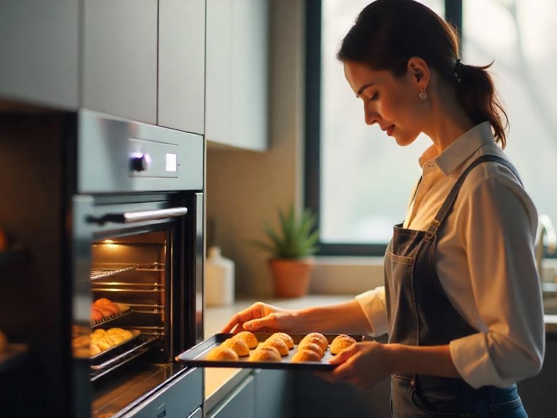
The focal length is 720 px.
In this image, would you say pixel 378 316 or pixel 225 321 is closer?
pixel 378 316

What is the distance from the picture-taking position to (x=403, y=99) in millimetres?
1382

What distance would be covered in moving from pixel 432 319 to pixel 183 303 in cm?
60

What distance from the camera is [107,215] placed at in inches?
49.3

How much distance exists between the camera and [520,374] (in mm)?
1185

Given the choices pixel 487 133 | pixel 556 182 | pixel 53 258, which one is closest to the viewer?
pixel 53 258

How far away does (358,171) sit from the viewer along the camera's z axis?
124 inches

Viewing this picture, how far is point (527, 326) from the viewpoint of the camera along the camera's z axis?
116 cm

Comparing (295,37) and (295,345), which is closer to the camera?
(295,345)

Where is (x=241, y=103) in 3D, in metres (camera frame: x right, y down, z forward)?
(-0.12, -0.36, 2.47)

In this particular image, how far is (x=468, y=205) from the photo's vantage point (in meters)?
1.23

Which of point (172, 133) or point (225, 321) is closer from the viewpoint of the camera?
point (172, 133)

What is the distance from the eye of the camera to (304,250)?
2.93 metres

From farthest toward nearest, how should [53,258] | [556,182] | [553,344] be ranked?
[556,182] > [553,344] > [53,258]

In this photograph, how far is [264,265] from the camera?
3.08 meters

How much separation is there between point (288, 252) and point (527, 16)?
4.62 feet

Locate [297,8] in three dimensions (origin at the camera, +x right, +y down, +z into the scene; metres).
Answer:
(0.08, -0.85, 3.05)

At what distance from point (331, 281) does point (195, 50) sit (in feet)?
4.78

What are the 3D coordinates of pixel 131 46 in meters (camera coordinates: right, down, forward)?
(-0.28, -0.31, 1.40)

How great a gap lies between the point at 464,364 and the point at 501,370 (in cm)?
6

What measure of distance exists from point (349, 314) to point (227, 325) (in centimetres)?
28

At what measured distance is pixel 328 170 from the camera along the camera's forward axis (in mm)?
3176

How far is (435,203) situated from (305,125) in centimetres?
183
